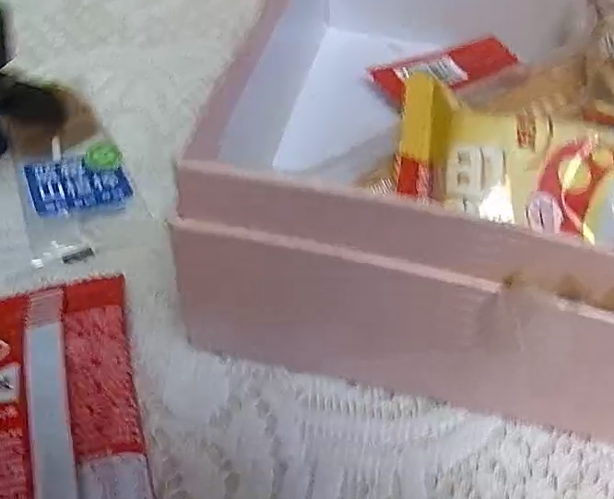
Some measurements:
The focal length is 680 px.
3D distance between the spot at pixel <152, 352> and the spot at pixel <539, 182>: 12.3 cm
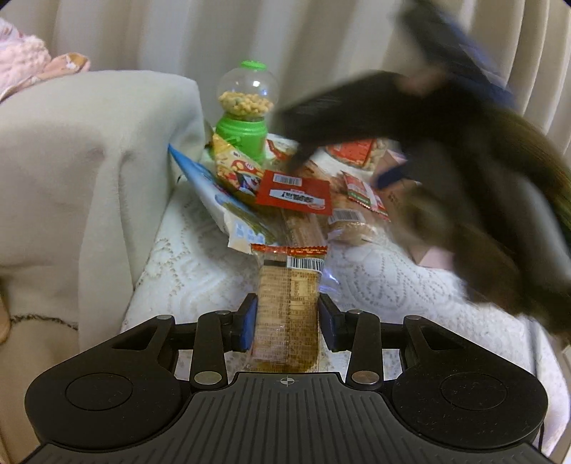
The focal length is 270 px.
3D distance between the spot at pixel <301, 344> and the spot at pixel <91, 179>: 18.0 cm
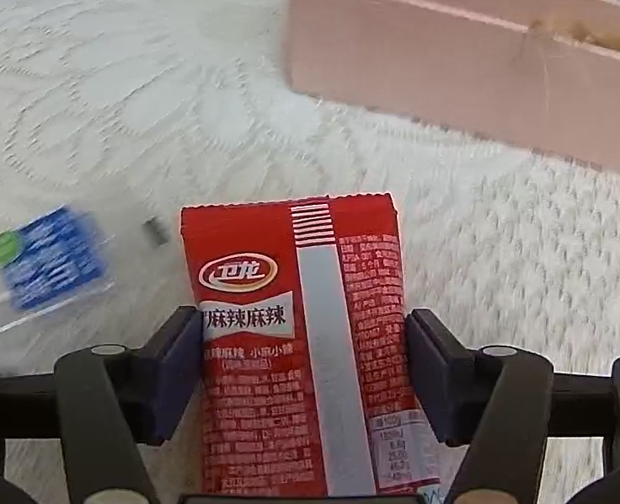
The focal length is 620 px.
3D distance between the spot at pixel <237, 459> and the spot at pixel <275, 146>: 12.1 cm
